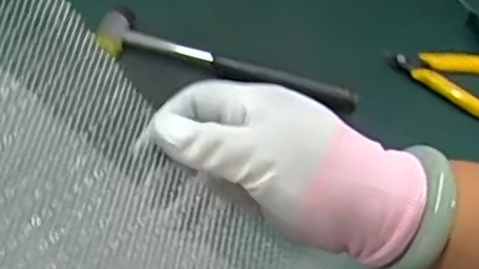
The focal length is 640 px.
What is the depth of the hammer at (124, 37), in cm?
56.1
